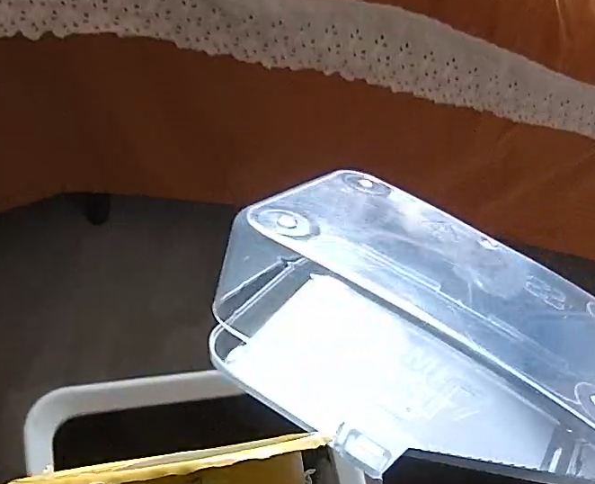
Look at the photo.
Tell me the distance from the viewpoint to the surface at [171, 273]. (Unit: centimetres) Answer in JSON.
Answer: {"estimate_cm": 71.5}
Which is closest to the camera between the surface at [471, 152] and the surface at [34, 141]? Answer in JSON.
Answer: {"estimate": "surface at [34, 141]"}
Is it the case that the surface at [166, 479] is closer to the camera than the surface at [457, 55]? Answer in JSON.
Answer: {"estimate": true}
Guess how far the surface at [100, 83] is from the lens. (Unit: centimetres) Answer in JSON.
Answer: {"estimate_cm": 44.5}
Estimate how far from the lens the surface at [202, 17] is. (Unit: centimetres) Answer in JSON.
Answer: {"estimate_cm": 40.6}
Give the 3D distance separating the surface at [457, 55] and the surface at [171, 273]. (Unit: centimetres) Answer in JSON.
Answer: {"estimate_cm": 45.0}
How far is the surface at [166, 479] to the surface at [34, 141]? (Unit: centimetres) Answer in JSON.
Answer: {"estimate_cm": 49.3}
